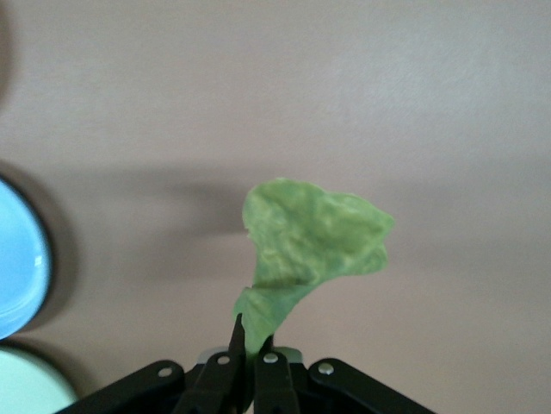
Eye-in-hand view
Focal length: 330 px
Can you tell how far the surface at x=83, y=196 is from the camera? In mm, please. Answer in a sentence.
Looking through the camera, the surface at x=83, y=196 is about 334 mm away.
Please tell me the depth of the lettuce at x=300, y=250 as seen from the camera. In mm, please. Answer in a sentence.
The z-distance from the camera to the lettuce at x=300, y=250 is 153 mm.
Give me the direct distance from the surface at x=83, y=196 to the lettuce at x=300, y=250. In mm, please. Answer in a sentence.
A straight line from the surface at x=83, y=196 to the lettuce at x=300, y=250 would be 276 mm long.
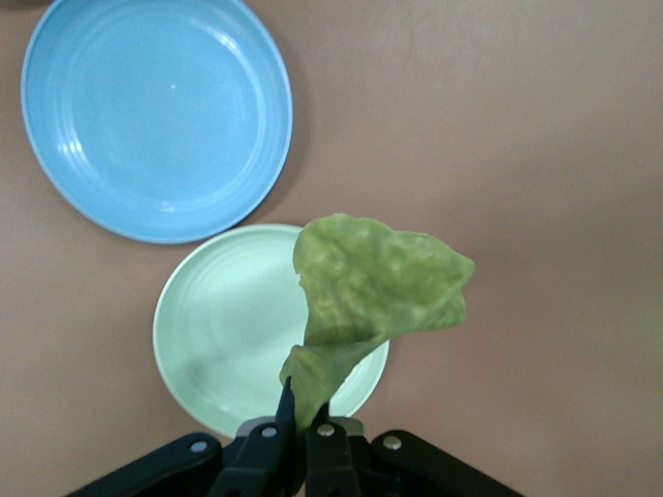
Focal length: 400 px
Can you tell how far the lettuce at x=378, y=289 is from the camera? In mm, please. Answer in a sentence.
Looking through the camera, the lettuce at x=378, y=289 is about 147 mm away.
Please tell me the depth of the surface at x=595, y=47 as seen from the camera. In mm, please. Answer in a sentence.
The z-distance from the camera to the surface at x=595, y=47 is 325 mm.
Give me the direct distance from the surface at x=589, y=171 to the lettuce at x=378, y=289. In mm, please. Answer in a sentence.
A straight line from the surface at x=589, y=171 to the lettuce at x=378, y=289 would be 297 mm long.
